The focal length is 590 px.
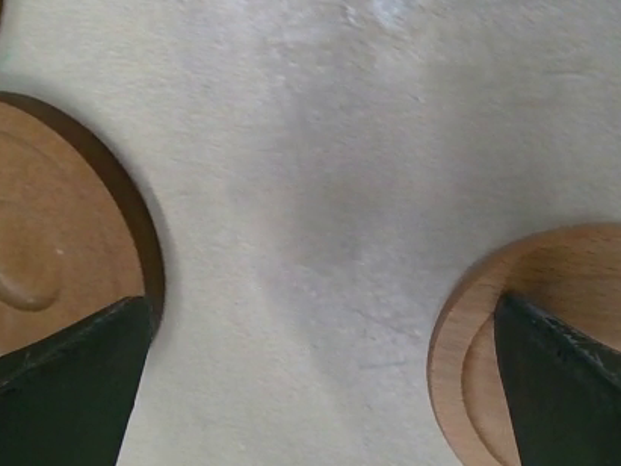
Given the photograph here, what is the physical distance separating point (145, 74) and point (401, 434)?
0.431 feet

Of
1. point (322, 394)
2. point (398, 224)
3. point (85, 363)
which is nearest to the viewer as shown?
point (85, 363)

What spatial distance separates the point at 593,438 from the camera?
8.8cm

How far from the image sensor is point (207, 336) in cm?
19.5

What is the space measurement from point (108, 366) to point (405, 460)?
4.02 inches

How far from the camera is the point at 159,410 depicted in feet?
0.707

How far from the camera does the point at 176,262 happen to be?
0.622ft

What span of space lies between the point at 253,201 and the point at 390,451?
89 mm

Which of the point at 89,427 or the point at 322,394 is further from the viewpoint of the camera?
the point at 322,394

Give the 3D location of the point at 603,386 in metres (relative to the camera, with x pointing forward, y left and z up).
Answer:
(0.086, -0.044, -0.023)

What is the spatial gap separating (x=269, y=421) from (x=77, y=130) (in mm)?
110

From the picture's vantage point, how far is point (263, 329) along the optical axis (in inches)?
7.32

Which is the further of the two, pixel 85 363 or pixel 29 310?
pixel 29 310

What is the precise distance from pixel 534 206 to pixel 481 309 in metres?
0.030

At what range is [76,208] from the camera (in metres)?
0.185

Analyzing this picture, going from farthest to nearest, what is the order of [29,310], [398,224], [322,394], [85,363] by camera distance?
1. [29,310]
2. [322,394]
3. [398,224]
4. [85,363]

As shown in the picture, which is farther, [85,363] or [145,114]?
[145,114]

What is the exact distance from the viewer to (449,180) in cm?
14.8

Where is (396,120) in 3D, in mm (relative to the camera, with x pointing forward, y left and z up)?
(148, -22, 29)

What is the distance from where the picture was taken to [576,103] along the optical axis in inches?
5.17

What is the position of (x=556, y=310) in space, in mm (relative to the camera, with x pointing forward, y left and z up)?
(147, -63, -20)

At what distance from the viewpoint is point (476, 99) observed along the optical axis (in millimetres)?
139

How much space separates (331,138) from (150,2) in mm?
63
